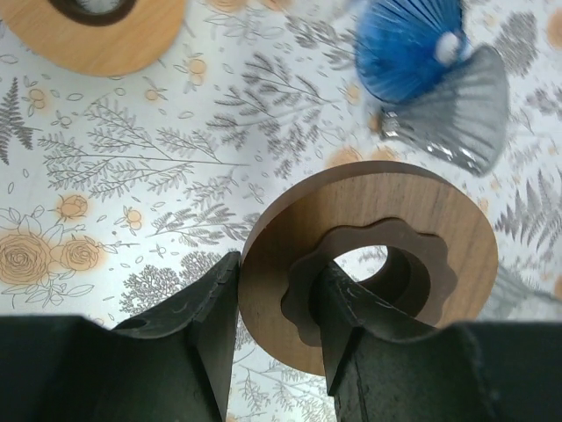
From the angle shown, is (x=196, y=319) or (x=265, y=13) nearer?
(x=196, y=319)

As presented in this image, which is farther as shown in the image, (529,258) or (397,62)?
(529,258)

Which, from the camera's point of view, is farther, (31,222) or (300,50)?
(300,50)

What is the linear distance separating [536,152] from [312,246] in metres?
0.400

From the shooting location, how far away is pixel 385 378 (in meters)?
0.056

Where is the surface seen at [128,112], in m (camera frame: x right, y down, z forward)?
(-0.119, -0.079, 0.264)

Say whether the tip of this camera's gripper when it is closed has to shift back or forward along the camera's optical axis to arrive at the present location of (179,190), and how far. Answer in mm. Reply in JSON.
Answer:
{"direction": "forward", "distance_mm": 137}

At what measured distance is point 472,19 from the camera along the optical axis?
0.332 metres

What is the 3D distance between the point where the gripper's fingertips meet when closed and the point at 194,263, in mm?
172

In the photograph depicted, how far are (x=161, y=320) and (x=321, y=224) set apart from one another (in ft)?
0.197

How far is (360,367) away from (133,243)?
0.850 ft

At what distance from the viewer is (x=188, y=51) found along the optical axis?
26.7 centimetres

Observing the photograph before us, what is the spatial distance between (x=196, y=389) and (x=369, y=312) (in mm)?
42

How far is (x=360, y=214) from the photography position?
0.113 m

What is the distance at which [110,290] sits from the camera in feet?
0.940

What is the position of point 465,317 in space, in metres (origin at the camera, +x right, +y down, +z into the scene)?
(0.074, 0.042, 0.137)

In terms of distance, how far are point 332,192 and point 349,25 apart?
251mm

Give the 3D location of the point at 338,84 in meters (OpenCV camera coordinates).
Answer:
(0.051, -0.116, 0.307)

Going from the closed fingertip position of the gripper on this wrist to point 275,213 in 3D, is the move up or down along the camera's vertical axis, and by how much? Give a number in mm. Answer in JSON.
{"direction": "up", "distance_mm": 20}

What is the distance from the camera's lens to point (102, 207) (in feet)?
0.893

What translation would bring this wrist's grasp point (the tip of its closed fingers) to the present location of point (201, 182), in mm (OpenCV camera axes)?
(-66, -46, 141)

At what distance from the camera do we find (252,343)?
334 millimetres

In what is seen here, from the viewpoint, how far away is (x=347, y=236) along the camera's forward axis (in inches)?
4.57

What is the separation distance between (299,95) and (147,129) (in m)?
0.130

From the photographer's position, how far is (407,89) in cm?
31.0

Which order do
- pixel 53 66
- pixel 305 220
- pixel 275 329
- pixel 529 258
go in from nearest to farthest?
pixel 305 220 → pixel 275 329 → pixel 53 66 → pixel 529 258

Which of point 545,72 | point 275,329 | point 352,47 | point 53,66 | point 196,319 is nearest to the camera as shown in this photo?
point 196,319
